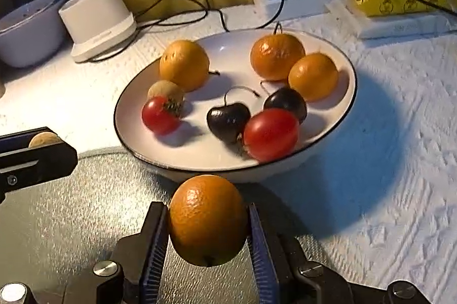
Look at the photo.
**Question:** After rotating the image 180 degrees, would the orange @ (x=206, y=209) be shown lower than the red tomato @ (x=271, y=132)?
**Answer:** no

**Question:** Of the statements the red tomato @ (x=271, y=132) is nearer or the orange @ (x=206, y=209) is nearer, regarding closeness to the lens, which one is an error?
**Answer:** the red tomato is nearer

